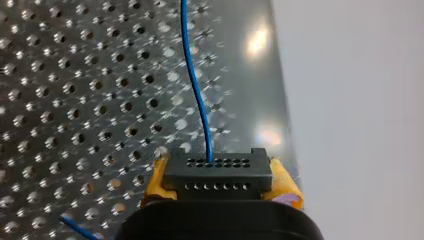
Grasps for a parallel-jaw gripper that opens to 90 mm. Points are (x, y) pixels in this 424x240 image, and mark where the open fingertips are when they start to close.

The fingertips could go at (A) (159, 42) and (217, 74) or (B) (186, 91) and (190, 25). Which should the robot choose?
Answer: A

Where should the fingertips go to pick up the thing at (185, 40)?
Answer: [[170, 60], [203, 56]]

